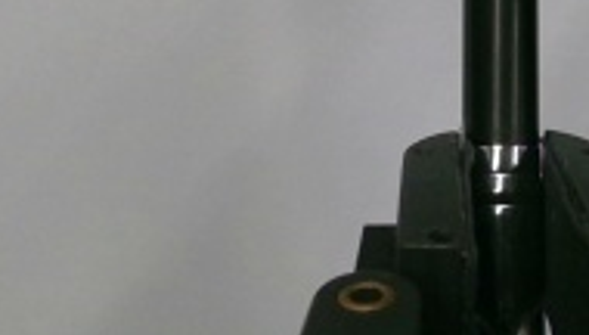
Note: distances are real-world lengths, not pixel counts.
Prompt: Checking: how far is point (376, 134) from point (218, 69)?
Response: 5.6 cm

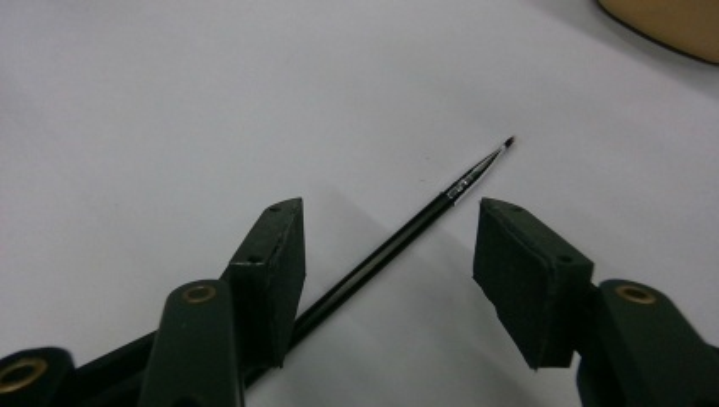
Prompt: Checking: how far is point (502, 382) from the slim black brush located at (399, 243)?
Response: 4.8 cm

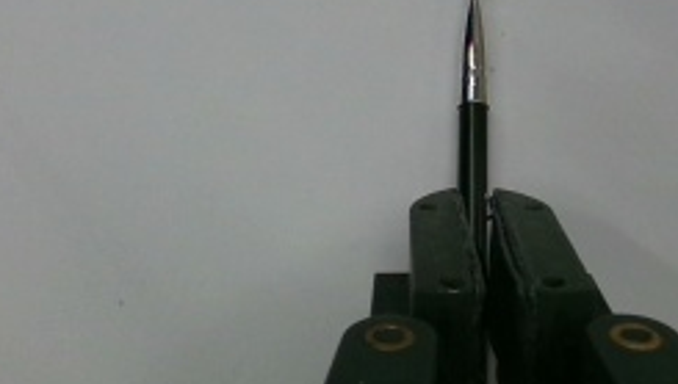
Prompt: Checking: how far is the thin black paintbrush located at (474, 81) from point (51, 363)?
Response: 9.6 cm

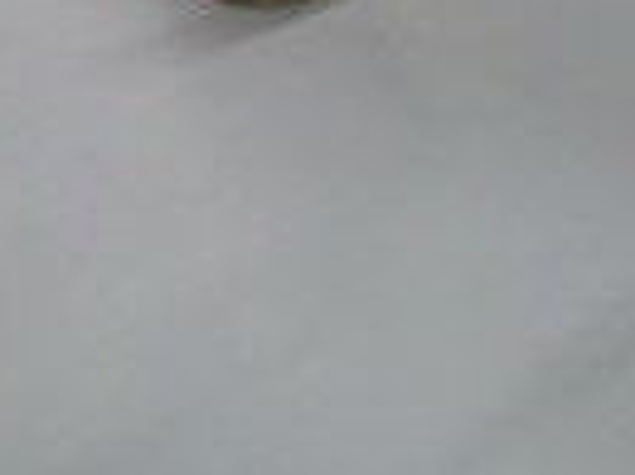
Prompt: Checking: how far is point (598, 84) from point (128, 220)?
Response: 18.8 cm

